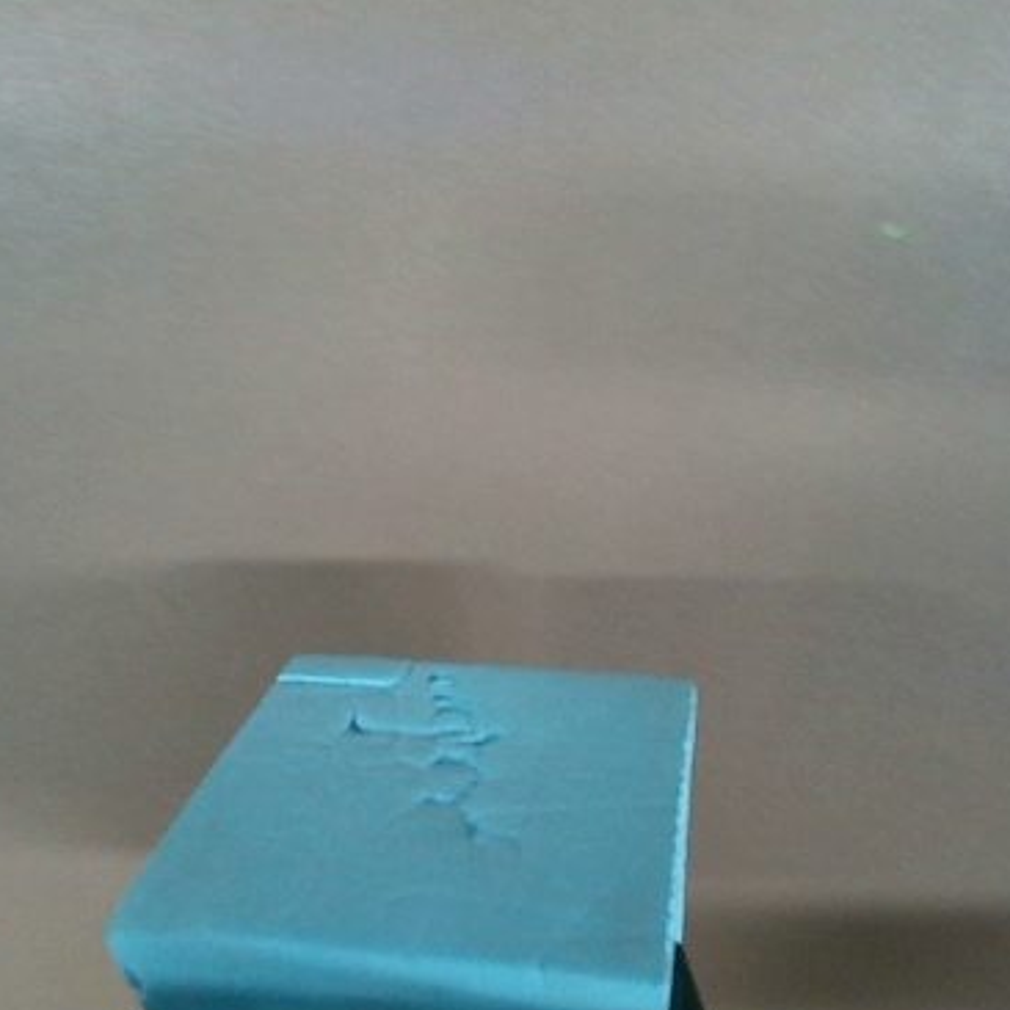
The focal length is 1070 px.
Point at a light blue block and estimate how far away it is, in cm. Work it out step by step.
Pixel: (404, 925)
Endpoints: (110, 945), (669, 984)
Apparent span = √((669 - 110)² + (984 - 945)²) = 560 px
Actual span ≈ 6.0 cm
Depth = focal length × actual span / apparent span = 1070 × 6.0 / 560 = 11.5 cm
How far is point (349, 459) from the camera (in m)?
0.21
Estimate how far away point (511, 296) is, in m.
0.20
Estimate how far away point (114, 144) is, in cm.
18.9
